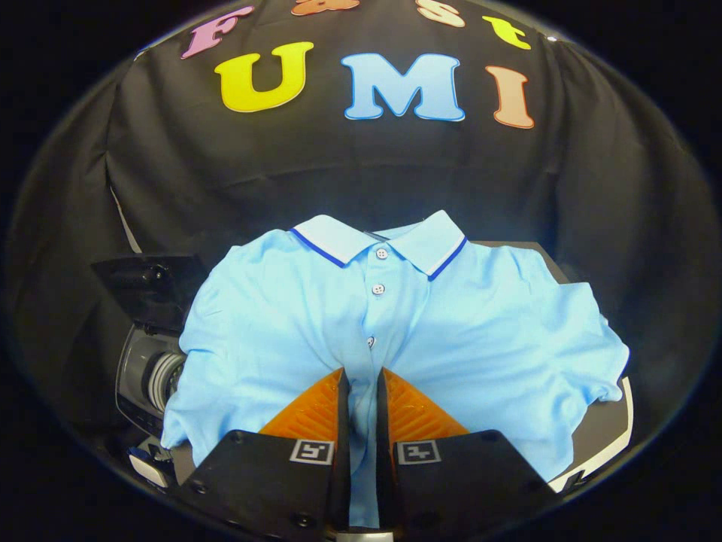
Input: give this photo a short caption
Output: gripper reaching over a laid-out shirt
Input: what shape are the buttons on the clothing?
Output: small and round
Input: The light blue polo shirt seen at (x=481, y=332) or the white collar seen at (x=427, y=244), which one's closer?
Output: the light blue polo shirt
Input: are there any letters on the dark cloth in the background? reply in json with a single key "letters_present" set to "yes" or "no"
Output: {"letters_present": "yes"}
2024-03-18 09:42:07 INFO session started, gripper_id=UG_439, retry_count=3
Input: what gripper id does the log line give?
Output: the gripper id in the log is UG_439.
